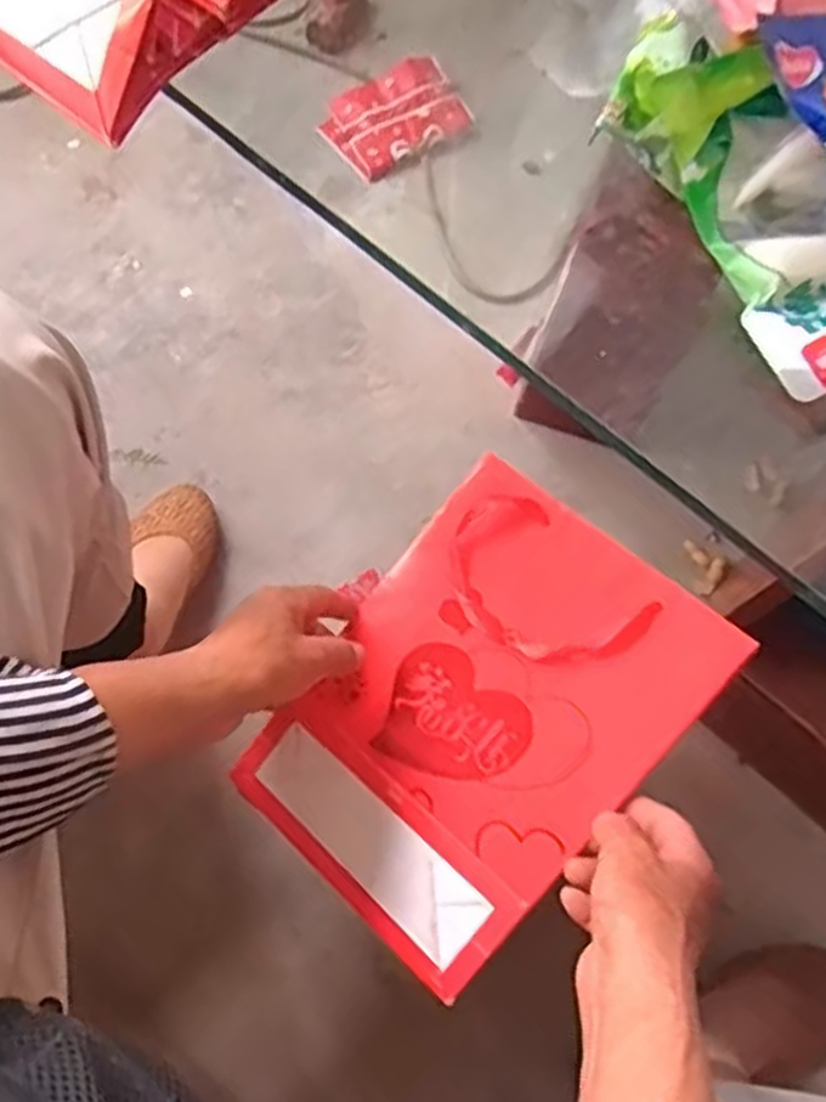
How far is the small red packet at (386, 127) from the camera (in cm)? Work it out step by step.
Edges: (334, 151), (453, 87)
True size ~ 15.5 cm
Size in the image = sqrt((453 - 334)**2 + (151 - 87)**2) = 135 px
Focal length ~ 880 px
Depth = focal length * true size / size in the image = 880 * 15.5 / 135 = 101.0 cm
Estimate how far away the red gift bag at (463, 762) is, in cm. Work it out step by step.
Edges: (620, 544), (327, 884)
True size ~ 26.3 cm
Size in the image = sqrt((620 - 327)**2 + (884 - 544)**2) = 449 px
Depth = focal length * true size / size in the image = 880 * 26.3 / 449 = 51.5 cm
